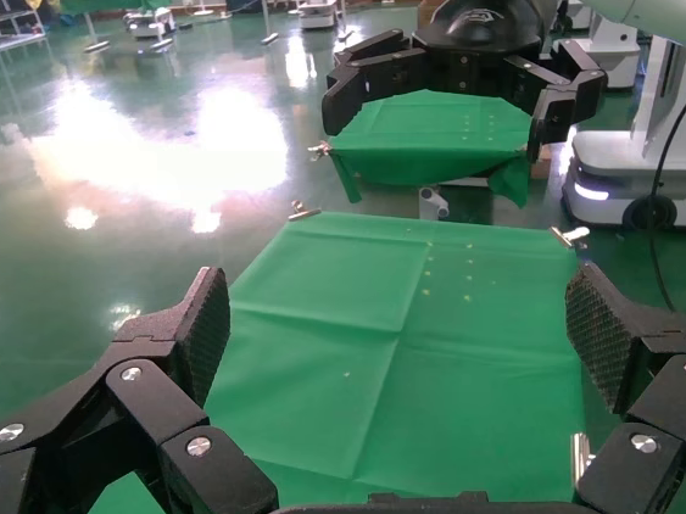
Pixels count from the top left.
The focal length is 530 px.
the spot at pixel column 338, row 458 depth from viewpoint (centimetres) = 64
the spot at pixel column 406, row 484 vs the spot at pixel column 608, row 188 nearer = spot at pixel column 406, row 484
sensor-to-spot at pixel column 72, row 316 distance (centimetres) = 193
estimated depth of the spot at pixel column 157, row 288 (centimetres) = 207
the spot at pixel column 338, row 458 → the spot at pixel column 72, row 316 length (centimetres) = 161
